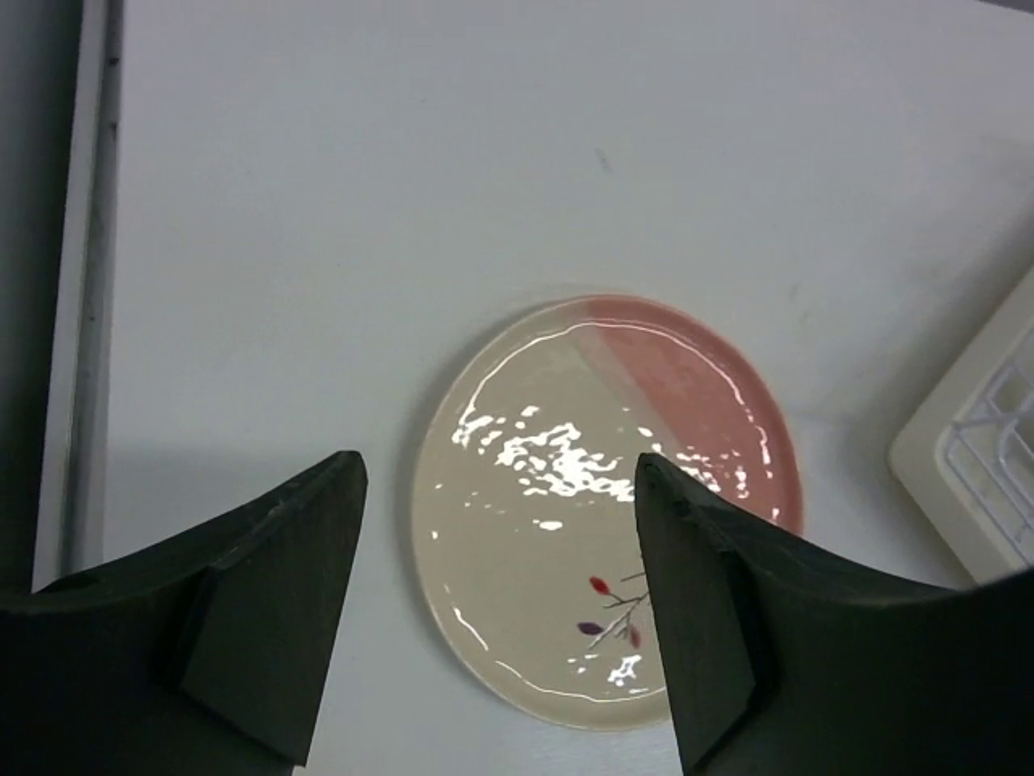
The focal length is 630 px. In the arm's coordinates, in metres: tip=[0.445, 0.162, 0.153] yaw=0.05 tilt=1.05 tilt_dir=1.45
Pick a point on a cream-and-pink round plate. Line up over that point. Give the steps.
Cream-and-pink round plate: at (529, 566)
Going straight down, the gripper lands at: (421, 455)
Error right in the image ≈ 0.049 m
Error up in the image ≈ -0.050 m
Image right, in the arm's axes = (cos(yaw), sin(yaw)) = (cos(0.05), sin(0.05)) = (0.999, 0.050)
Image up, in the arm's axes = (-sin(yaw), cos(yaw)) = (-0.050, 0.999)
Move = error right × image right + error up × image up = 0.049 × (0.999, 0.050) + (-0.050) × (-0.050, 0.999) = (0.051, -0.048) m
Goal = tip + move = (0.445, 0.162) + (0.051, -0.048) = (0.496, 0.114) m
Length of the move = √(0.051² + (-0.048)²) = 0.070 m
Lined up to begin with (within 0.02 m)? 0.070 ≥ 0.02, so no
